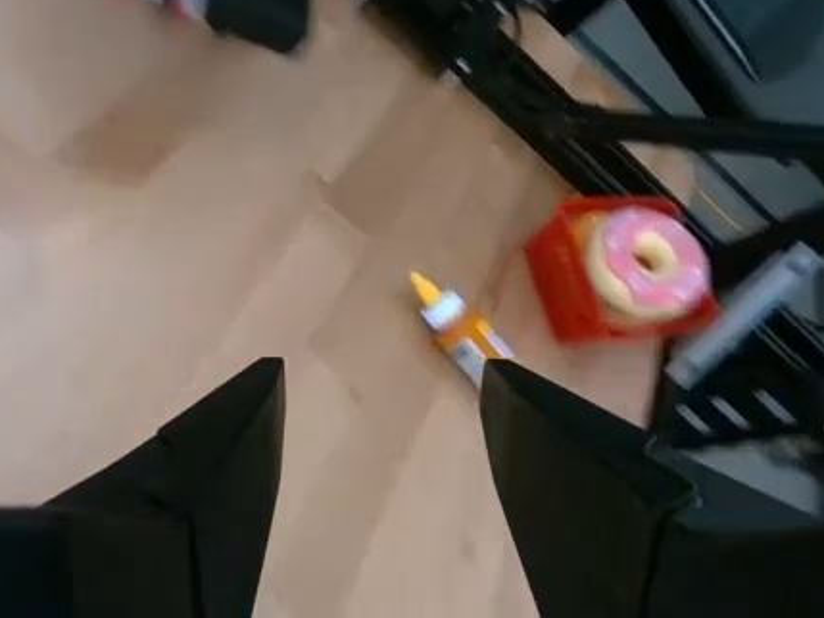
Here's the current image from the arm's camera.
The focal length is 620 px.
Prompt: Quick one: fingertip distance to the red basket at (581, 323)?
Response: 0.403m

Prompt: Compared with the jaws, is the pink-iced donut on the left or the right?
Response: Right

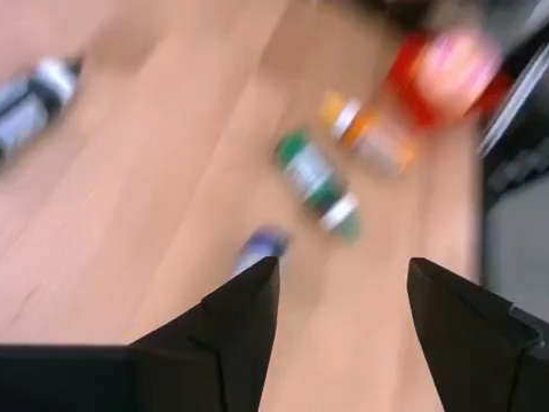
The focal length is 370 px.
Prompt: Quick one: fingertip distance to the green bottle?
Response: 0.245m

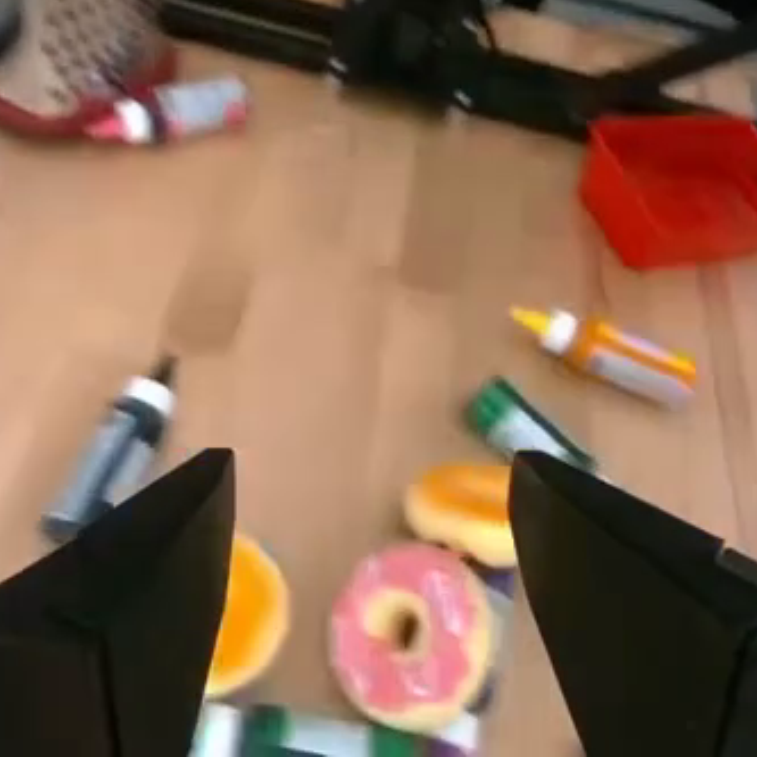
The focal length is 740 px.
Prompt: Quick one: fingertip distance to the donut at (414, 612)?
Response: 0.258m

